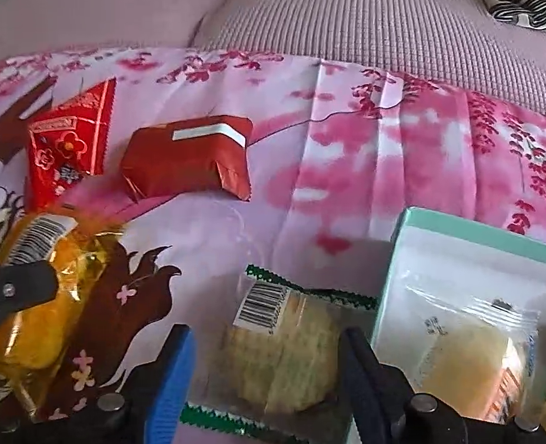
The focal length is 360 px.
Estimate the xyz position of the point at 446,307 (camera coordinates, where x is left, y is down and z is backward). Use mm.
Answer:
(-69, 33, -129)

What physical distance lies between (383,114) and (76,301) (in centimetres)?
22.5

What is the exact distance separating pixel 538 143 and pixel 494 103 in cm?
5.2

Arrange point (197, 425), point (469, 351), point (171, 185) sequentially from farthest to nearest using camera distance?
point (171, 185) → point (197, 425) → point (469, 351)

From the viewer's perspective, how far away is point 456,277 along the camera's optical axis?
0.538ft

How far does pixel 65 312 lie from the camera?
0.15m

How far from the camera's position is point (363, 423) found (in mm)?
82

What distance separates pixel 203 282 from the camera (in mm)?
173

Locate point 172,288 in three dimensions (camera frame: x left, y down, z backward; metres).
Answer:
(0.049, 0.032, -0.171)

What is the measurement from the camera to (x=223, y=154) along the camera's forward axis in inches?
7.56

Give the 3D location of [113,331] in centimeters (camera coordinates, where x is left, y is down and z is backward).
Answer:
(7.8, 5.3, -15.8)

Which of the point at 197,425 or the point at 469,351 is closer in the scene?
the point at 469,351

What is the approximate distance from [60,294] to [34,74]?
286 mm

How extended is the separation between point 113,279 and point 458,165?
218 mm

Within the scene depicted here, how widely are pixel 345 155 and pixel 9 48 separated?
0.53m

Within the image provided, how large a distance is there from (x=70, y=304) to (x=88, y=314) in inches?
0.58

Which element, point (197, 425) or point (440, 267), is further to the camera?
point (440, 267)

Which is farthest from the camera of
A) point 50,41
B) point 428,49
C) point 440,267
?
point 50,41

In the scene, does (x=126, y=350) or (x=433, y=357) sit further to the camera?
(x=126, y=350)

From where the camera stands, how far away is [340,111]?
24.2cm

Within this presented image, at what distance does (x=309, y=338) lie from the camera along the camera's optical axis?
12.8 cm

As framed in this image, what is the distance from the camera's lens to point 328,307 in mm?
136

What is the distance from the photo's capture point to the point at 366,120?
0.24 metres
